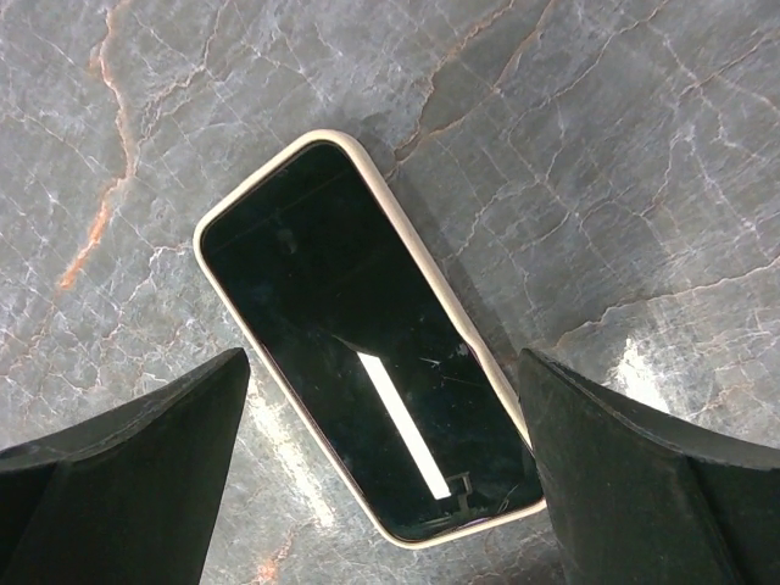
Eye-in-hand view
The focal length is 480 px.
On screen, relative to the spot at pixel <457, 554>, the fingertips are higher.
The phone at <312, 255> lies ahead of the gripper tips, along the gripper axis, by 3.6cm.
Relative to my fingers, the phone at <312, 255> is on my left.
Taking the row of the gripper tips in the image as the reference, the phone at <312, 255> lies above it.
